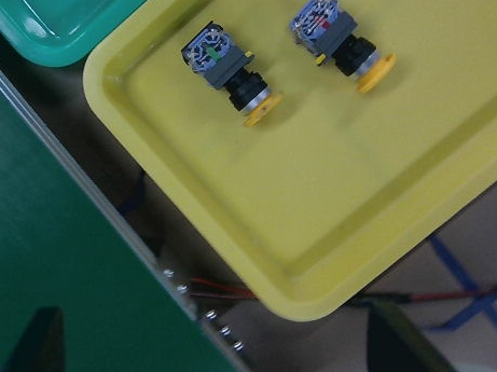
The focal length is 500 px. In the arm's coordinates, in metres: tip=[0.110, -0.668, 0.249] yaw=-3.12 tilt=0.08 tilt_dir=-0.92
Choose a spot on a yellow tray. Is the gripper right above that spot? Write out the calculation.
Yellow tray: pixel (432, 147)
Going straight down, the gripper lands at: (206, 204)
Offset right in the image ~ 0.174 m
Offset up in the image ~ 0.038 m
Image right, in the arm's axes = (cos(yaw), sin(yaw)) = (cos(-3.12), sin(-3.12)) = (-1.000, -0.022)
Image up, in the arm's axes = (-sin(yaw), cos(yaw)) = (0.022, -1.000)
Move = offset right * image right + offset up * image up = 0.174 * (-1.000, -0.022) + 0.038 * (0.022, -1.000) = (-0.173, -0.042) m
Goal = tip + move = (0.110, -0.668) + (-0.173, -0.042) = (-0.063, -0.710) m
Length of the move = sqrt((-0.173)**2 + (-0.042)**2) = 0.178 m
Lined up (within 0.02 m)? 0.178 >= 0.02, so no
